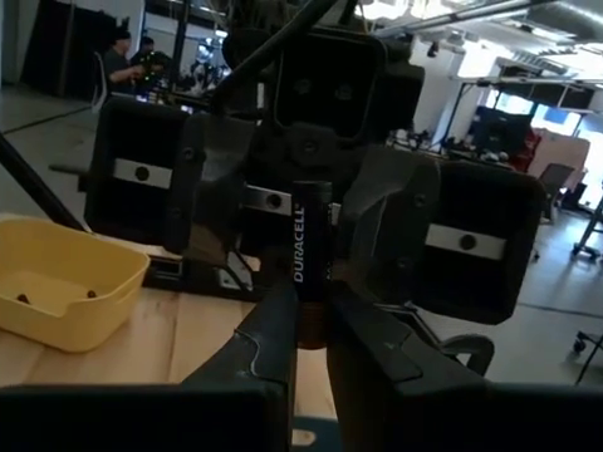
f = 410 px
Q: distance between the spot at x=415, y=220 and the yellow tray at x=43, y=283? 52.9 cm
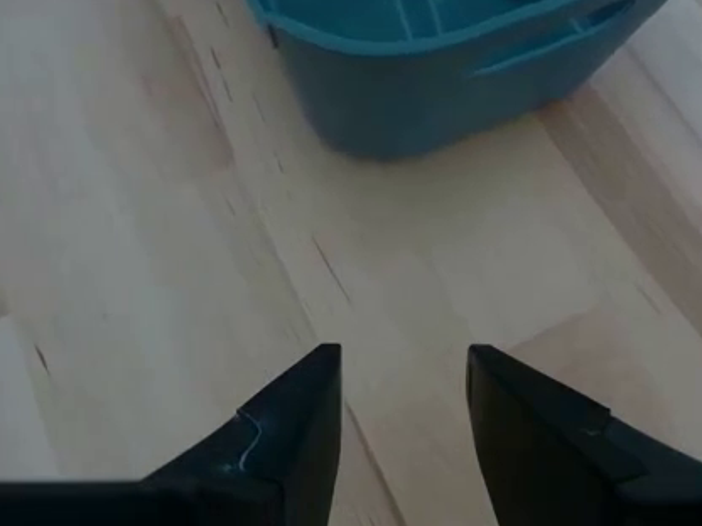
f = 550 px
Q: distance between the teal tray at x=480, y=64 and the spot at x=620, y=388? 11.2 cm
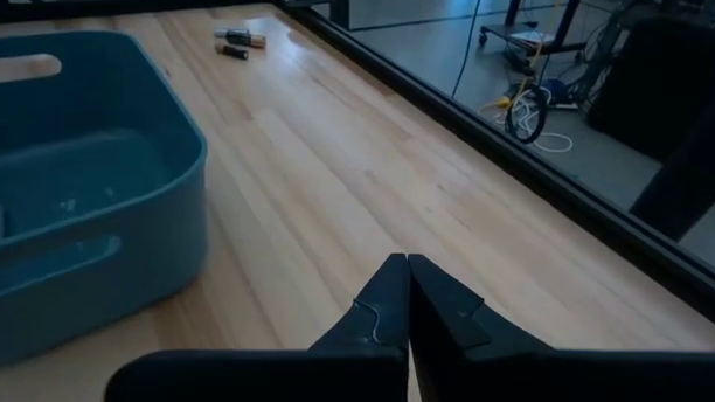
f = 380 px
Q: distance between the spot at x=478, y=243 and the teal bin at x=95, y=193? 26.3 cm
